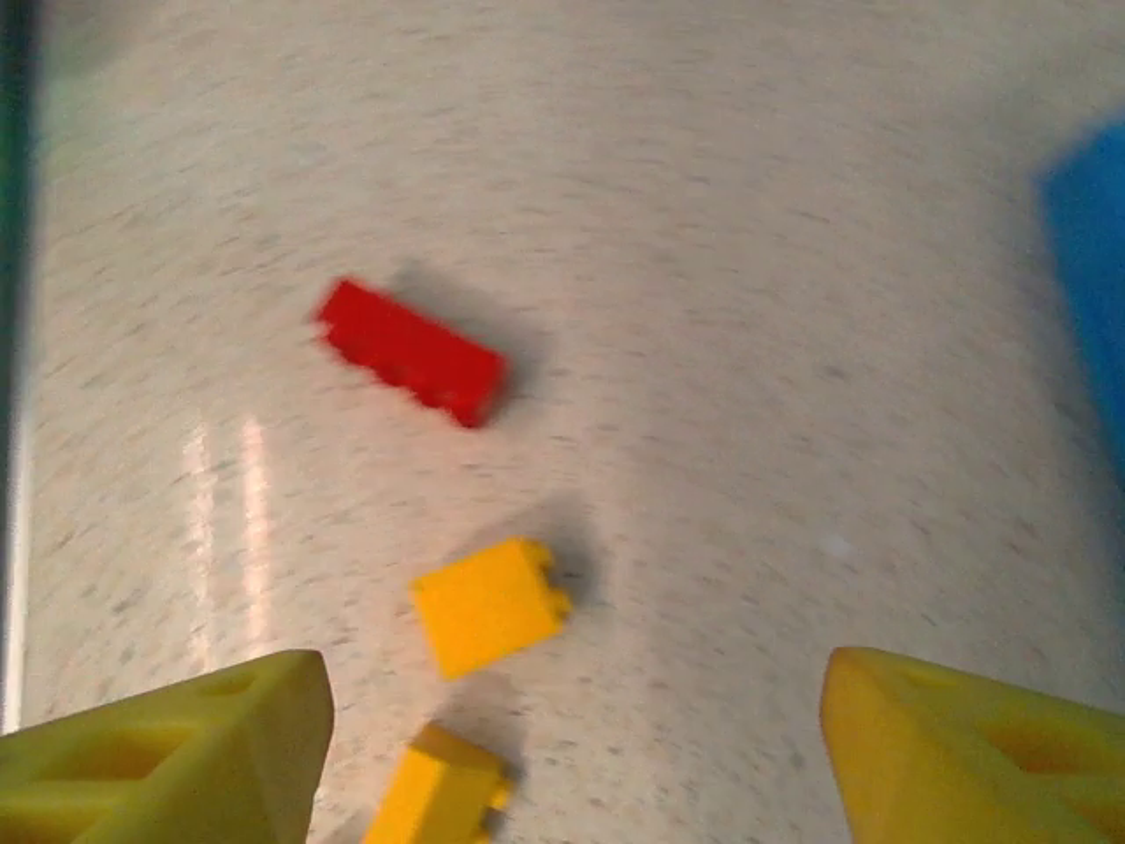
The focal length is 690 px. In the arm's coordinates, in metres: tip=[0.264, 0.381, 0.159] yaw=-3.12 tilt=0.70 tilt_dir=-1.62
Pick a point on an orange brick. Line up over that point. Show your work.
Orange brick: at (489, 607)
Going straight down, the gripper lands at: (552, 637)
Gap right in the picture ≈ -0.019 m
Gap up in the picture ≈ 0.008 m
Picture right, in the arm's axes = (cos(yaw), sin(yaw)) = (cos(-3.12), sin(-3.12)) = (-1.000, -0.022)
Picture up, in the arm's axes = (-sin(yaw), cos(yaw)) = (0.022, -1.000)
Move = gap right * picture right + gap up * picture up = -0.019 * (-1.000, -0.022) + 0.008 * (0.022, -1.000) = (0.019, -0.008) m
Goal = tip + move = (0.264, 0.381) + (0.019, -0.008) = (0.283, 0.373) m
Distance to move = sqrt(0.019^2 + (-0.008)^2) = 0.021 m
Already lined up (within 0.02 m)? 0.021 >= 0.02, so no
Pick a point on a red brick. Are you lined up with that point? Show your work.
Red brick: at (408, 349)
Going straight down, the gripper lands at: (552, 637)
Gap right in the picture ≈ -0.046 m
Gap up in the picture ≈ 0.089 m
Picture right, in the arm's axes = (cos(yaw), sin(yaw)) = (cos(-3.12), sin(-3.12)) = (-1.000, -0.022)
Picture up, in the arm's axes = (-sin(yaw), cos(yaw)) = (0.022, -1.000)
Move = gap right * picture right + gap up * picture up = -0.046 * (-1.000, -0.022) + 0.089 * (0.022, -1.000) = (0.048, -0.088) m
Goal = tip + move = (0.264, 0.381) + (0.048, -0.088) = (0.312, 0.293) m
Distance to move = sqrt(0.048^2 + (-0.088)^2) = 0.100 m
Lined up (within 0.02 m)? 0.100 >= 0.02, so no
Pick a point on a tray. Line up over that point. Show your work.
Tray: at (1090, 231)
Going straight down, the gripper lands at: (552, 637)
Gap right in the picture ≈ 0.179 m
Gap up in the picture ≈ 0.128 m
Picture right, in the arm's axes = (cos(yaw), sin(yaw)) = (cos(-3.12), sin(-3.12)) = (-1.000, -0.022)
Picture up, in the arm's axes = (-sin(yaw), cos(yaw)) = (0.022, -1.000)
Move = gap right * picture right + gap up * picture up = 0.179 * (-1.000, -0.022) + 0.128 * (0.022, -1.000) = (-0.176, -0.132) m
Goal = tip + move = (0.264, 0.381) + (-0.176, -0.132) = (0.088, 0.249) m
Distance to move = sqrt((-0.176)^2 + (-0.132)^2) = 0.220 m
Already lined up (within 0.02 m)? 0.220 >= 0.02, so no
